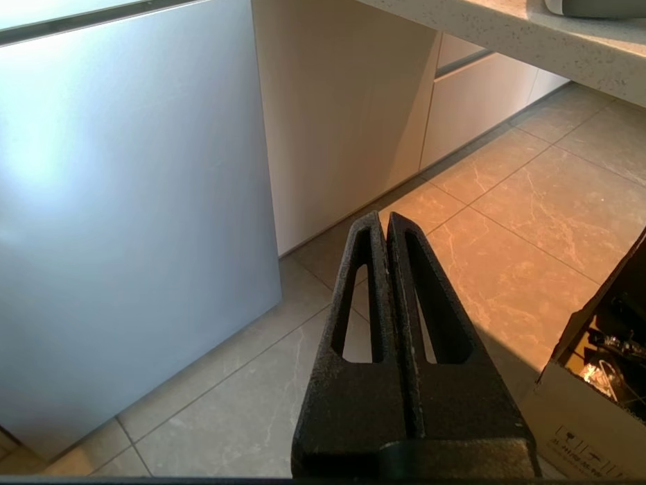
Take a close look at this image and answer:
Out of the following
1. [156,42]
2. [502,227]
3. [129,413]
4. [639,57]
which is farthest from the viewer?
[502,227]

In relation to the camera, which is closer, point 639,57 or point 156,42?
point 639,57

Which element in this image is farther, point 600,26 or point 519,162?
point 519,162

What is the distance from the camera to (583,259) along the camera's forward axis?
129.7 centimetres

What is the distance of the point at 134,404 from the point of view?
1.03 m

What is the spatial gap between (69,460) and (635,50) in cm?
117.4

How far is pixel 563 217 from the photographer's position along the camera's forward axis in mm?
1428

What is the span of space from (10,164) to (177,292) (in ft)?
1.30

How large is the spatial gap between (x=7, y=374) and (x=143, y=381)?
0.28 metres

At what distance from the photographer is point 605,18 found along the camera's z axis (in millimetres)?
435

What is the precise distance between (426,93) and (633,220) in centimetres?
82.7

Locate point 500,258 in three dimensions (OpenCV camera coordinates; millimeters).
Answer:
(531, 48, 1309)

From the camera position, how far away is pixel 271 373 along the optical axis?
107.5 centimetres

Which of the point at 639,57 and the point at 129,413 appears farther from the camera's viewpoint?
the point at 129,413

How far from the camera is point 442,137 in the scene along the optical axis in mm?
1435

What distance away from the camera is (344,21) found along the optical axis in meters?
0.92

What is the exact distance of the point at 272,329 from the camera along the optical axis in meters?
1.16

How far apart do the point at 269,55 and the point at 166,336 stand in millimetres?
610

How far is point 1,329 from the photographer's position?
70.5 centimetres

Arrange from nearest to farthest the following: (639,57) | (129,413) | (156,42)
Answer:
1. (639,57)
2. (156,42)
3. (129,413)

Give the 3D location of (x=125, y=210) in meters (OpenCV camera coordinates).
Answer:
(-0.319, -0.052, 0.739)

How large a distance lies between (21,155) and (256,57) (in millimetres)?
374

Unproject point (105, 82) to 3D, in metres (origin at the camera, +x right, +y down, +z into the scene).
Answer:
(-0.293, -0.216, 0.615)
